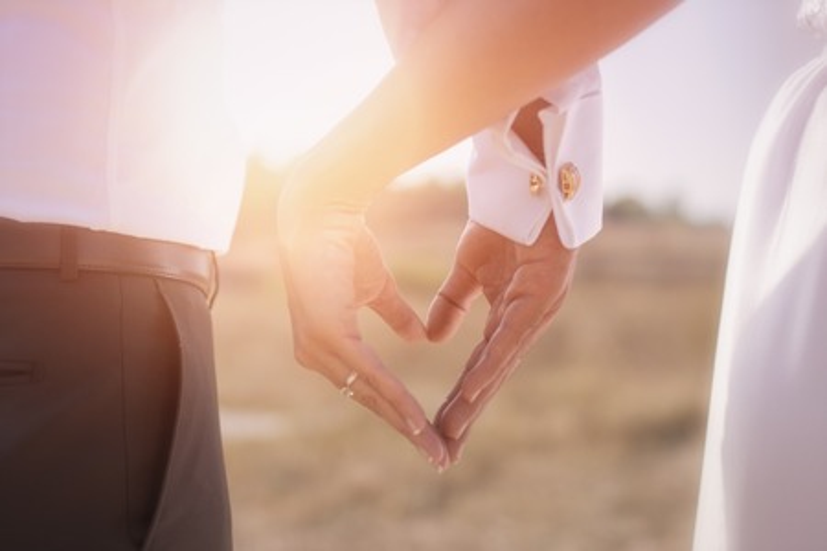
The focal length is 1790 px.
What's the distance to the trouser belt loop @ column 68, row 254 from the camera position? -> 4.8ft
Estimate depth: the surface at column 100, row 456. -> 4.8ft
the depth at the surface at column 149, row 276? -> 5.0ft
